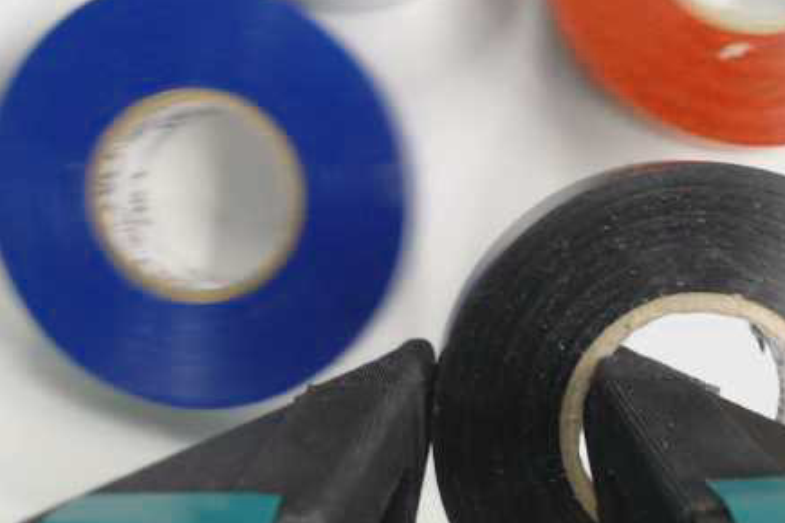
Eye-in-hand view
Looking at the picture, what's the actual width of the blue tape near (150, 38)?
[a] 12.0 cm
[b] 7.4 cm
[b] 7.4 cm
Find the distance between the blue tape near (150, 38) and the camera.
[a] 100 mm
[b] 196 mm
[b] 196 mm
